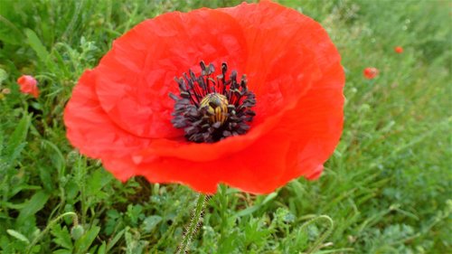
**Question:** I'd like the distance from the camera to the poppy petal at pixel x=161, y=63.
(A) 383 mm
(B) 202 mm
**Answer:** B

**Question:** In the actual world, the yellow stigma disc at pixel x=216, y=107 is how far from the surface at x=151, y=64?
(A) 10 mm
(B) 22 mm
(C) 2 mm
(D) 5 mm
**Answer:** B

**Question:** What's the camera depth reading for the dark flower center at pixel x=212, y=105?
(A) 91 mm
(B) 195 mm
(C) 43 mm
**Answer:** B

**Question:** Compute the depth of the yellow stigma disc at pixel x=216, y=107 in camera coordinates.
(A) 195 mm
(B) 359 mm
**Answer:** A

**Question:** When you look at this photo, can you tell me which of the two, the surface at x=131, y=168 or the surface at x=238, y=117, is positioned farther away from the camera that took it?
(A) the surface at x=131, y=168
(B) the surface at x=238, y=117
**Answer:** B

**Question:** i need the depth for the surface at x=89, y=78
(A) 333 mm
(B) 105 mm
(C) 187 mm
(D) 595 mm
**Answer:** C

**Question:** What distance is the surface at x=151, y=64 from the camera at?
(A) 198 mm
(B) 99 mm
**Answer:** A

